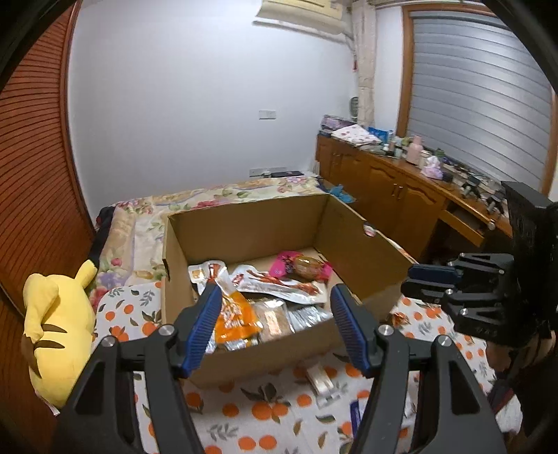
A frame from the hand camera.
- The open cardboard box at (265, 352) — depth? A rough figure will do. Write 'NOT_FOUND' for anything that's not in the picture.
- 0.18 metres
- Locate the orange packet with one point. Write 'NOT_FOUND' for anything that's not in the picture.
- (233, 316)
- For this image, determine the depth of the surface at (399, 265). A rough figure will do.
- 0.27 metres
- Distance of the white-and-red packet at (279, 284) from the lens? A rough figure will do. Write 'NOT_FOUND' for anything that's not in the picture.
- 0.36 metres
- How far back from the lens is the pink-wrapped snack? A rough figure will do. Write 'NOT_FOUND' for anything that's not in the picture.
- 0.38 metres
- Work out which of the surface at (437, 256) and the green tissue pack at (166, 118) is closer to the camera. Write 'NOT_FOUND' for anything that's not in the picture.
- NOT_FOUND
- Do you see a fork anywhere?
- no
